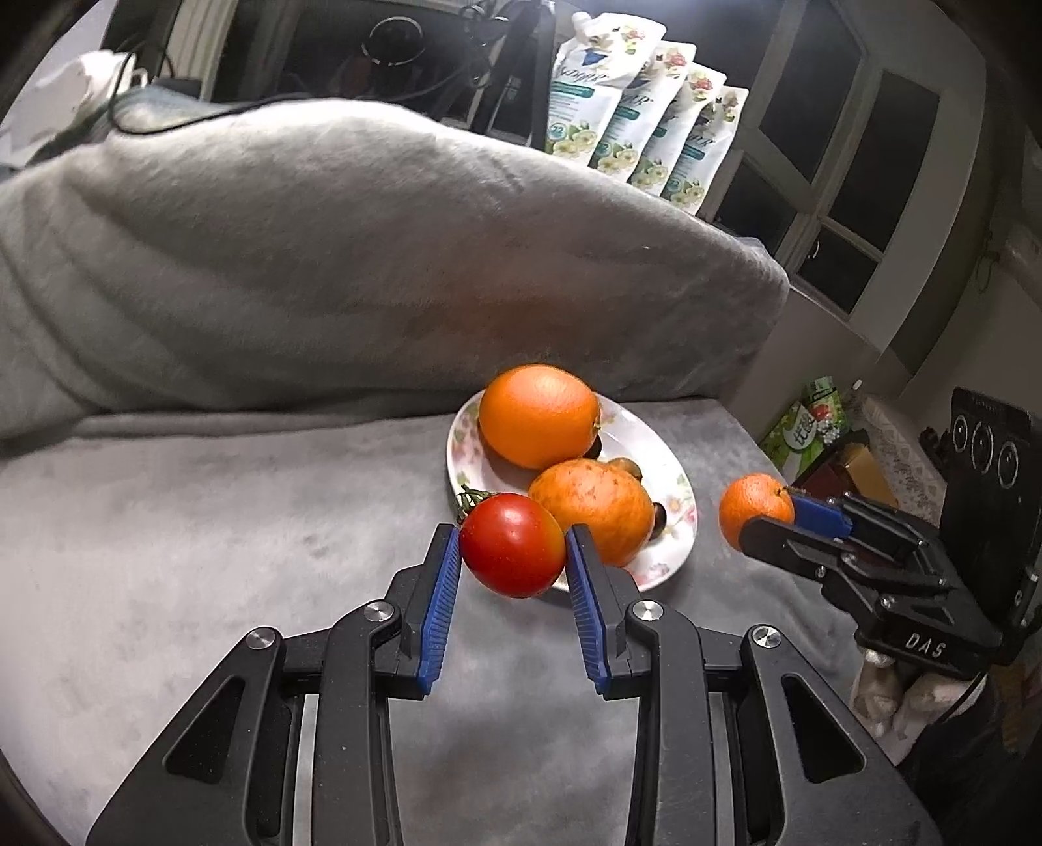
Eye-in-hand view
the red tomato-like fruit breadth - 33 mm
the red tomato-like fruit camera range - 109 mm
